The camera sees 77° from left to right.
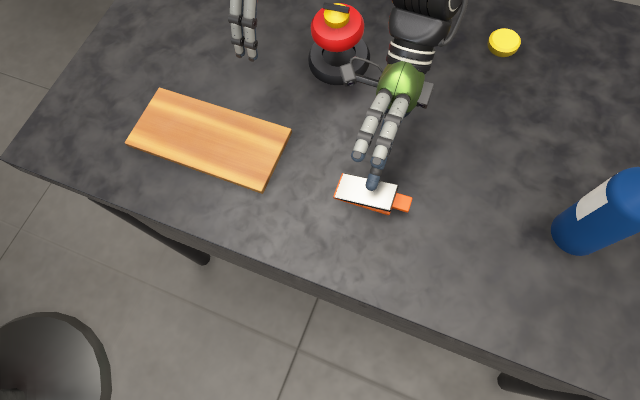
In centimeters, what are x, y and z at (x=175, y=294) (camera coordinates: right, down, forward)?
(-52.0, 34.0, 145.9)

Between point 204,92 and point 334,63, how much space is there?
0.237 metres

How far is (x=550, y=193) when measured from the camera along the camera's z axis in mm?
605

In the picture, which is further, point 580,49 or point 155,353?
point 155,353

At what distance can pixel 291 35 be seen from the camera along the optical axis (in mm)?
755

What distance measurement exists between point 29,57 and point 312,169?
1977 mm

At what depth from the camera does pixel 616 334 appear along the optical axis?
529mm

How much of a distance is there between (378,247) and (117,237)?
129.5 centimetres

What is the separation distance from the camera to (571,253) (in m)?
0.563

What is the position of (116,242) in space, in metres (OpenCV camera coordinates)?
(-0.778, 0.162, 1.551)

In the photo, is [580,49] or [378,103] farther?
[580,49]

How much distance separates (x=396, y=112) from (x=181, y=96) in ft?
1.357

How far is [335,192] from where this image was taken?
62.5 centimetres

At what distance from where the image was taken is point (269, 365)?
1.347 m

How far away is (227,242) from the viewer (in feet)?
2.028

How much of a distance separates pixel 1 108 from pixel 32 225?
0.637 meters

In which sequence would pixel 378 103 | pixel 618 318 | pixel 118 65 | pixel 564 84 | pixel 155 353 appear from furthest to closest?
pixel 155 353 > pixel 118 65 > pixel 564 84 > pixel 618 318 > pixel 378 103

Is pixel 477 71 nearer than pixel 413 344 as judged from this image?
Yes

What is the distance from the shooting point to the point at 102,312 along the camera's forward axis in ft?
4.780

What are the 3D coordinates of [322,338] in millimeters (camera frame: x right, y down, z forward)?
(8, 466, 1364)

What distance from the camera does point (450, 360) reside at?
1.308 metres

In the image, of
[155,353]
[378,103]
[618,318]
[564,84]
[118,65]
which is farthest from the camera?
[155,353]

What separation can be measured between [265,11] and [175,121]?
0.932ft
